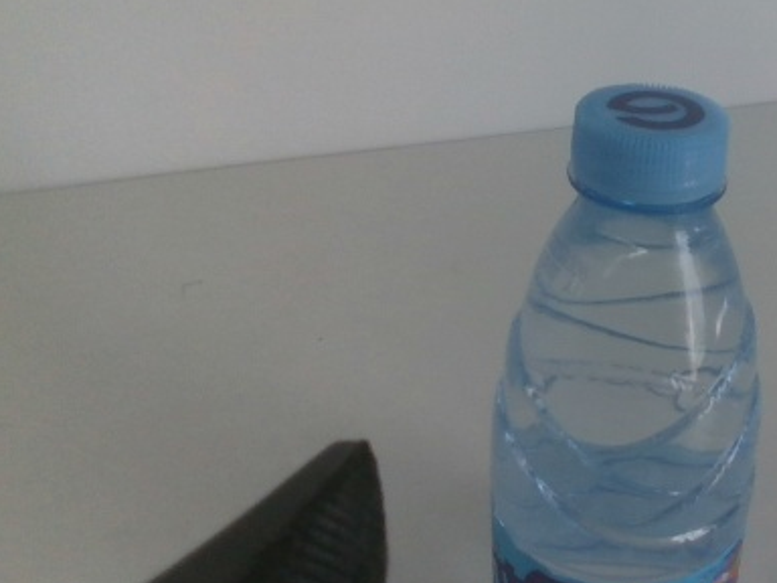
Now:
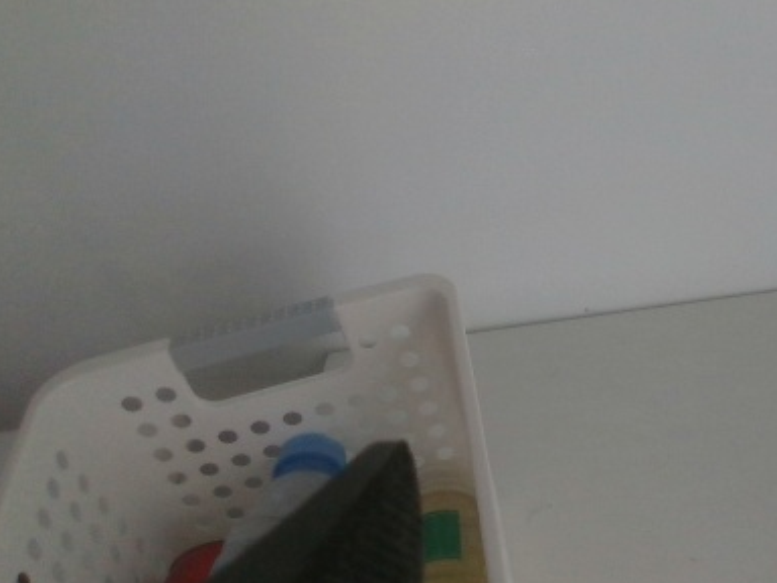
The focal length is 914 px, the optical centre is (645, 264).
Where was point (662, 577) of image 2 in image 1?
out of view
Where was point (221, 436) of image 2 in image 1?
out of view
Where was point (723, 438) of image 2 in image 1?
[123, 294]
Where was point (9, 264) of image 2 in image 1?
out of view
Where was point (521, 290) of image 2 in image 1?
out of view
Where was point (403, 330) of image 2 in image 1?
out of view
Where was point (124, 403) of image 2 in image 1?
out of view
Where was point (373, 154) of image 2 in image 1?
out of view
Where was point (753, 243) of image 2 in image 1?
[196, 103]
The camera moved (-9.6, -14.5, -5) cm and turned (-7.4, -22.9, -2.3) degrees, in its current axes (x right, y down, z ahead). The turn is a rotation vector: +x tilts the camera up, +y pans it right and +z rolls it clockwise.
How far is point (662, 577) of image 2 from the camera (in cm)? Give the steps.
Same point in image 1: out of view, so can't triangulate
Depth: about 44.4 cm
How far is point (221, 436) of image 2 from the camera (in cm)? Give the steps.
Same point in image 1: out of view, so can't triangulate
Depth: about 43.8 cm
